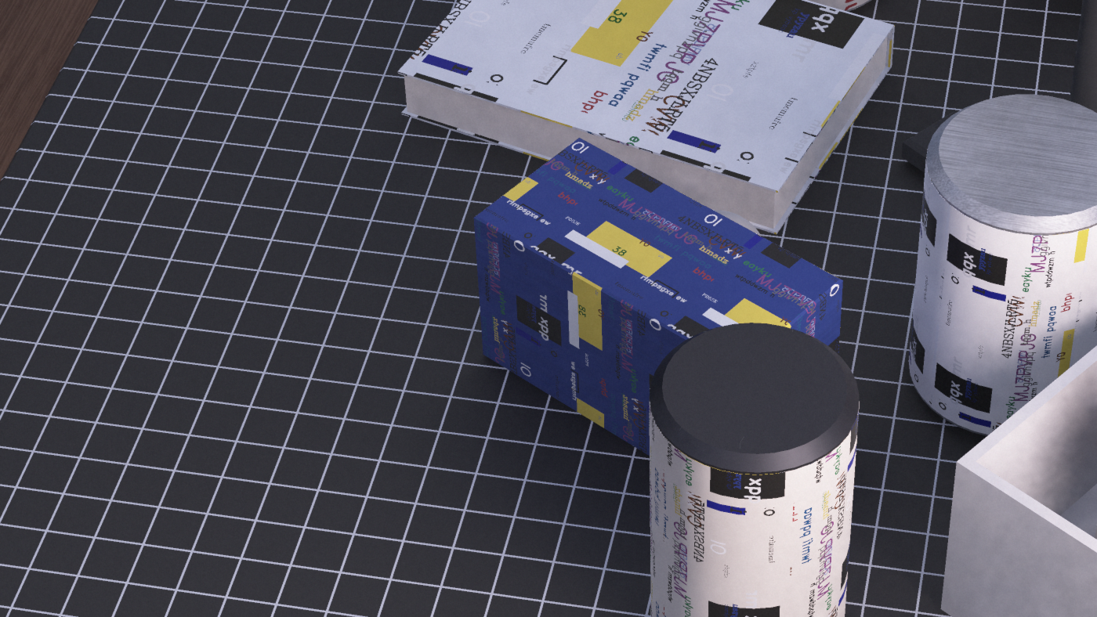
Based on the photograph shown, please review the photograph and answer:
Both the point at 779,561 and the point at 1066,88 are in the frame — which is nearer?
the point at 779,561

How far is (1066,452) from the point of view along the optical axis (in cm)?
93.3

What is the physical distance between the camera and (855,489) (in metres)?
0.97

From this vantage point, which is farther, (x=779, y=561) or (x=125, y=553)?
(x=125, y=553)

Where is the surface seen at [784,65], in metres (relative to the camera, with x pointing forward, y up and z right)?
(1.116, 0.101, 0.098)

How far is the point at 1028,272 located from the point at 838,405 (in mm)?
126

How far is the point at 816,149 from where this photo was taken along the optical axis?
1095 mm

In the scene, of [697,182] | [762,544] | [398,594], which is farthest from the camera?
[697,182]

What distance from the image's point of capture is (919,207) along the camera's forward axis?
3.555 feet

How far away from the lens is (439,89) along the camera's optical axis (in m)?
1.12

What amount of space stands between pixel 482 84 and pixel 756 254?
197 millimetres

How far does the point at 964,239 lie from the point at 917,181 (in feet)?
0.55

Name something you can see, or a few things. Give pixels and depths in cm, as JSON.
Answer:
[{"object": "can", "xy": [1004, 257], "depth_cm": 92.4}, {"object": "book", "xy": [660, 88], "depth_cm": 110.7}]

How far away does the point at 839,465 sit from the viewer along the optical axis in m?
0.84

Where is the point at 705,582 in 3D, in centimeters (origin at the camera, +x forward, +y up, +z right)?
(86.3, -8.8, 5.1)

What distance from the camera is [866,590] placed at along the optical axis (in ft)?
3.08

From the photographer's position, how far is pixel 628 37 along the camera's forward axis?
3.716 ft

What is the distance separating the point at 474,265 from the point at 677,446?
25.4 centimetres
